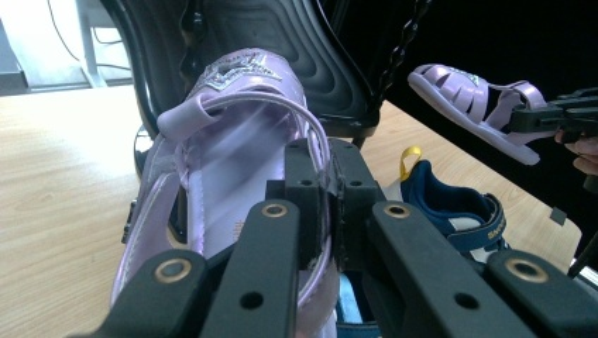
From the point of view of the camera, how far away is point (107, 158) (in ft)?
1.170

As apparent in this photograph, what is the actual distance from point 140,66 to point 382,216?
0.812 feet

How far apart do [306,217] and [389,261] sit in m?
0.027

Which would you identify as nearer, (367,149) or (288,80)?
(288,80)

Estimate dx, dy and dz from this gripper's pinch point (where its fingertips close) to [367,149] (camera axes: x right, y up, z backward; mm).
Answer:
(105, 34, -404)

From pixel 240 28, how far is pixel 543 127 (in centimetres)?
33.4

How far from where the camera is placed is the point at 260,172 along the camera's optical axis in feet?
0.410

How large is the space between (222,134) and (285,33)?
29.7 centimetres

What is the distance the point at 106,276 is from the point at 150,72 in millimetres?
176

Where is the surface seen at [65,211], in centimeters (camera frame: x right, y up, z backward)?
(-22.4, -4.1, -29.2)

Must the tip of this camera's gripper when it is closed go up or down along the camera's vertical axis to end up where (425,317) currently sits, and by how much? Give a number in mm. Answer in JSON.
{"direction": "down", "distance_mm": 23}

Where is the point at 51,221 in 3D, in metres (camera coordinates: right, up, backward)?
(-0.229, -0.049, -0.281)

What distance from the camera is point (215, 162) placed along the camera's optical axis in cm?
12.3

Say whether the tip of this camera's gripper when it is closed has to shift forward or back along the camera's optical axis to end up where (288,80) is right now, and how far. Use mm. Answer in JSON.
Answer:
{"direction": "forward", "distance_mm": 28}

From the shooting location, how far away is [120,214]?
12.00 inches

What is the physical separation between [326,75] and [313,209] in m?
0.325

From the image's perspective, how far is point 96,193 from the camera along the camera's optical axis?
0.316 metres

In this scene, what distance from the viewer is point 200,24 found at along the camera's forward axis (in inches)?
7.08

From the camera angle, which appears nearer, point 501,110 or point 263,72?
point 263,72

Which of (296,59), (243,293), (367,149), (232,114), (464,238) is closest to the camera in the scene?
(243,293)

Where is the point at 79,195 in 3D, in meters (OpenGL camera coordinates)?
(-0.223, -0.026, -0.309)

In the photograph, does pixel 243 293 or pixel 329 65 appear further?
pixel 329 65

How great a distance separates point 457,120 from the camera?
0.316 meters

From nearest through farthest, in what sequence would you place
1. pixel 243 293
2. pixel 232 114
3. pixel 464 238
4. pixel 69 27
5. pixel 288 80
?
pixel 243 293 < pixel 232 114 < pixel 288 80 < pixel 464 238 < pixel 69 27

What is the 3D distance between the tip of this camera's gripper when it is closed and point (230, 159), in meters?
0.040

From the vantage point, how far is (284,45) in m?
0.369

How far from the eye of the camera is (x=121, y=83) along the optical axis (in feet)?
5.213
